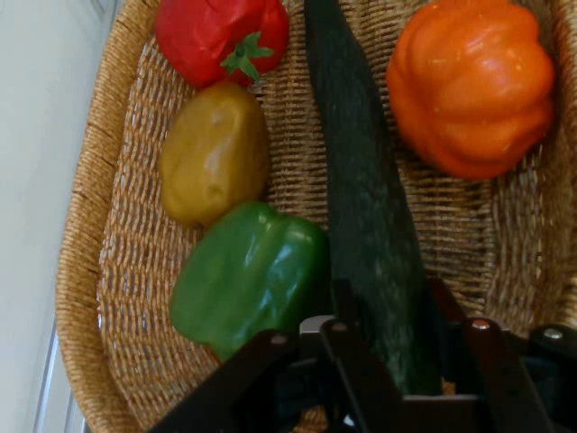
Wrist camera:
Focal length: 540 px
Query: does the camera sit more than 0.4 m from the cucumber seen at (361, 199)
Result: Nope.
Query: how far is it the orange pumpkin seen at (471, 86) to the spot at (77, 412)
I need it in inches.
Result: 13.1 in.
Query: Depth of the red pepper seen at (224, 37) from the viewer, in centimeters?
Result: 31.3 cm.
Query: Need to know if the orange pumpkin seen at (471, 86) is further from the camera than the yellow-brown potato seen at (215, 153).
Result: Nope.
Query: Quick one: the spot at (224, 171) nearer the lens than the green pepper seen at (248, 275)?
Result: Nope.
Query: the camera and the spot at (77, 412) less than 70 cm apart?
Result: Yep.
